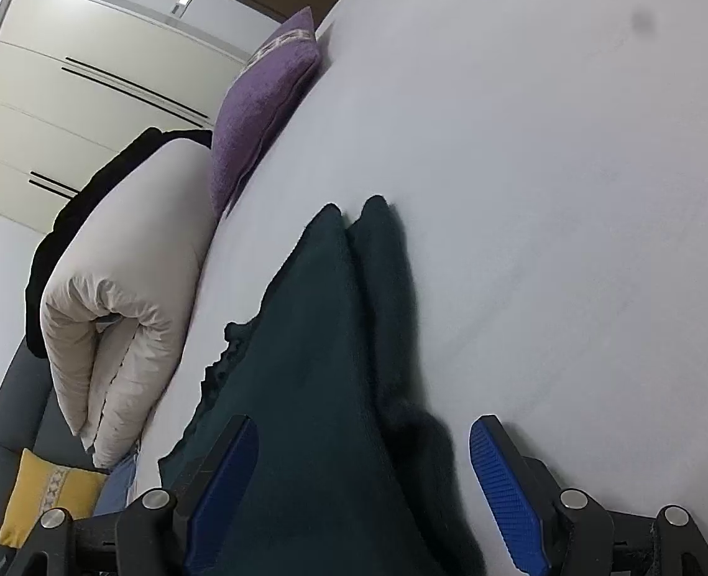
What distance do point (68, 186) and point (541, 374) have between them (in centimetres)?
270.6

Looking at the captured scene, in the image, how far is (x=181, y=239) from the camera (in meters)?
0.81

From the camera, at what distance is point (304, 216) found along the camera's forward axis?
368 mm

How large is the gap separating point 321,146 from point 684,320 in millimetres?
404

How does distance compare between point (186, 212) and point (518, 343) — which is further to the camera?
point (186, 212)

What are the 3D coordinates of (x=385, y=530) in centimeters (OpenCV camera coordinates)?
(1.1, 9.0, 12.2)

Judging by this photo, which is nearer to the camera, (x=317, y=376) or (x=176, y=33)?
(x=317, y=376)

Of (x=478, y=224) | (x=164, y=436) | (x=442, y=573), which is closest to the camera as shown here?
(x=442, y=573)

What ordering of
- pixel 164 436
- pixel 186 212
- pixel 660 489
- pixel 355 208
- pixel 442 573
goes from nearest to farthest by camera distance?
pixel 660 489 → pixel 442 573 → pixel 355 208 → pixel 164 436 → pixel 186 212

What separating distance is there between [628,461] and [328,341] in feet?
0.51

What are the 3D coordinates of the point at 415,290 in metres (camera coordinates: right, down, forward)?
(0.031, 0.001, 0.193)

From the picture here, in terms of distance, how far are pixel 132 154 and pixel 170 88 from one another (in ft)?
3.70

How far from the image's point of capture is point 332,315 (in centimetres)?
21.3

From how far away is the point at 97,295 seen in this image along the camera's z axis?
0.59 meters

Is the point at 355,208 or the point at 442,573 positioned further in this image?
the point at 355,208

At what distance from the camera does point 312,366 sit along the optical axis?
0.21m

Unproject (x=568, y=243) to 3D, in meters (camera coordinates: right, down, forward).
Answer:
(0.082, -0.019, 0.130)

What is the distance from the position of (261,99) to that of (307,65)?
0.10 m

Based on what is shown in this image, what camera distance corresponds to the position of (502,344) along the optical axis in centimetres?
13.9

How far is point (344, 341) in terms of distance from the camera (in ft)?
0.63

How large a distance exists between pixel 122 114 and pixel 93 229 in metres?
1.58

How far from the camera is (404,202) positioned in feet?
0.77

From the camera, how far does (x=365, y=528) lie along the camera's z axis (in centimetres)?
12.8
